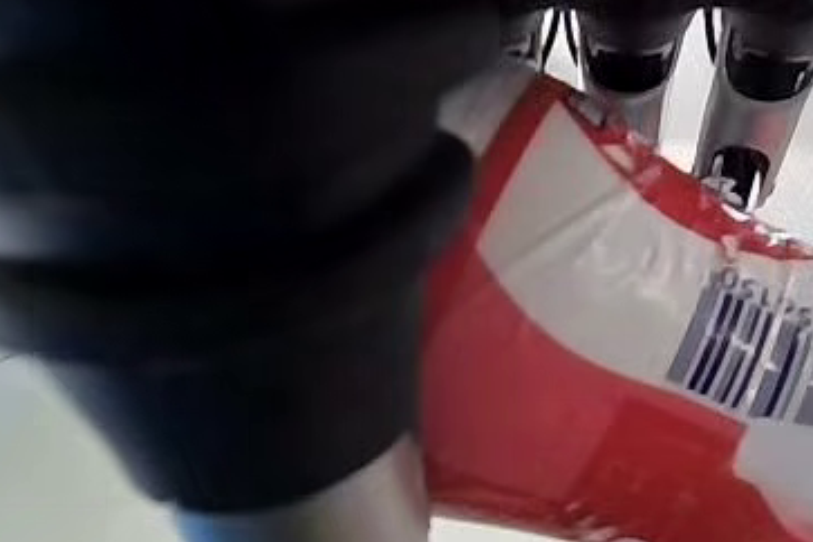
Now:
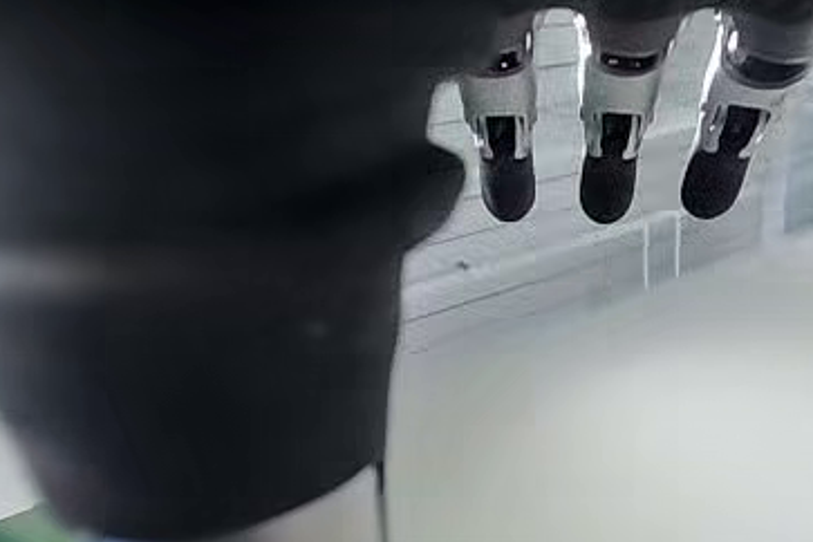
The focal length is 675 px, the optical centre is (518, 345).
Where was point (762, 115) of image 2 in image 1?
on the gripper
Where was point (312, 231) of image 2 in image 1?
on the gripper
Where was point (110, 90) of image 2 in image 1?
on the gripper
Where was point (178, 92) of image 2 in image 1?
on the gripper
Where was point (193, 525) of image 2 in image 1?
on the gripper
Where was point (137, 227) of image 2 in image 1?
on the gripper
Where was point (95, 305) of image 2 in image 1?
on the gripper
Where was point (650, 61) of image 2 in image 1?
on the gripper
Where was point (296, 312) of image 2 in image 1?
on the gripper
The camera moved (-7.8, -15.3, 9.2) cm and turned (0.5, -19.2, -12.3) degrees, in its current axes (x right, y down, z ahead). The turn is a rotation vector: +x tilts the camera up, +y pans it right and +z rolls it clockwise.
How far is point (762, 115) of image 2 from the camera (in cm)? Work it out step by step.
Same point in image 1: it moves with the camera, so can't triangulate
Estimated depth ≈ 14.2 cm
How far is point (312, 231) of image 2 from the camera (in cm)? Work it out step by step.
Same point in image 1: it moves with the camera, so can't triangulate
Estimated depth ≈ 5.9 cm
